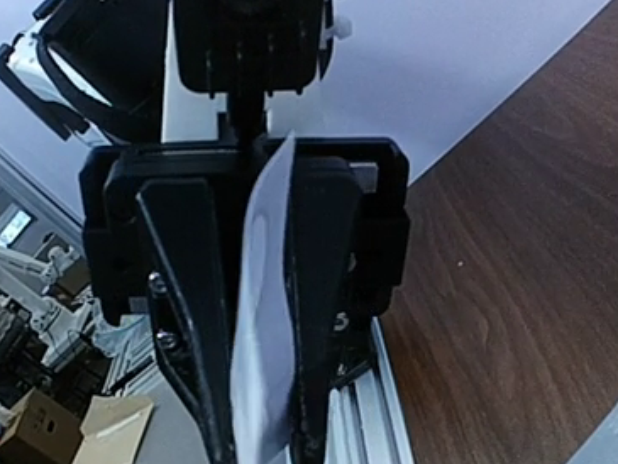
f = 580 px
Which has the larger depth value, the spot at (x=19, y=446) or the spot at (x=376, y=410)?
A) the spot at (x=376, y=410) B) the spot at (x=19, y=446)
B

Does the camera see the spot at (x=417, y=375) from a shorter distance than the spot at (x=14, y=121)?
A) No B) Yes
B

At what distance from the camera does the spot at (x=312, y=5) appear?
A) 5.1in B) 2.7in
A

Estimate depth: the spot at (x=258, y=144).
A) 4.2in B) 1.4in C) 7.1in D) 2.4in
C

